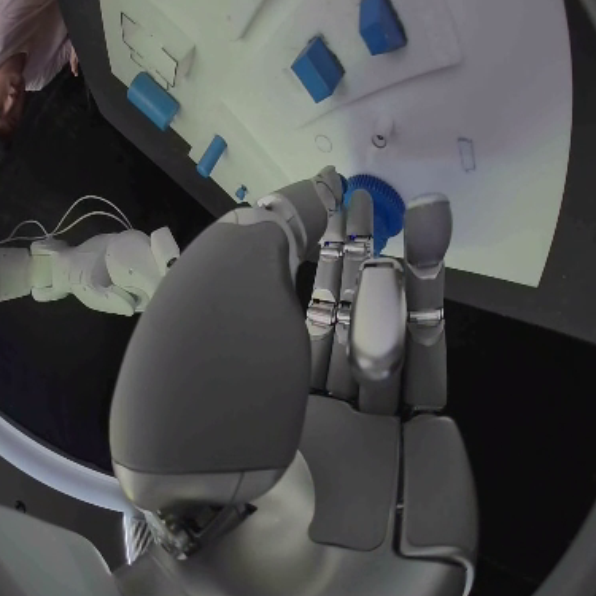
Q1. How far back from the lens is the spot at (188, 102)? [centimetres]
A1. 17.8 centimetres

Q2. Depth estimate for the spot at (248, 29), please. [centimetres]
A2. 8.7 centimetres

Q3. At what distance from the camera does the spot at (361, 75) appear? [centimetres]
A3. 8.3 centimetres

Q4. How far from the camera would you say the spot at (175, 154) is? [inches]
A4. 14.6 inches

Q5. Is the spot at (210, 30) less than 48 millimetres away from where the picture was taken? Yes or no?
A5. no

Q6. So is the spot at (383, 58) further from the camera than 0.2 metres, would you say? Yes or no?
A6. no

